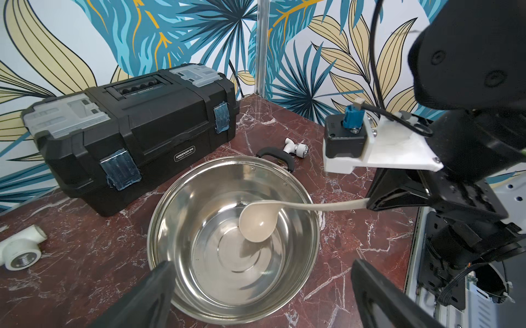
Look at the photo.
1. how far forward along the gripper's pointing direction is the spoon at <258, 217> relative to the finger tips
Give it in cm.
21.7 cm from the fingertips.
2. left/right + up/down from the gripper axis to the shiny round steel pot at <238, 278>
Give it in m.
It's 0.045 m to the left and 0.243 m down.
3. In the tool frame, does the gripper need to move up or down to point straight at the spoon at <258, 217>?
In the gripper frame, the vertical direction toward the spoon at <258, 217> is down.
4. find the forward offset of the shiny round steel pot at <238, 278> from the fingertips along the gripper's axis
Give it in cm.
15.1 cm forward.
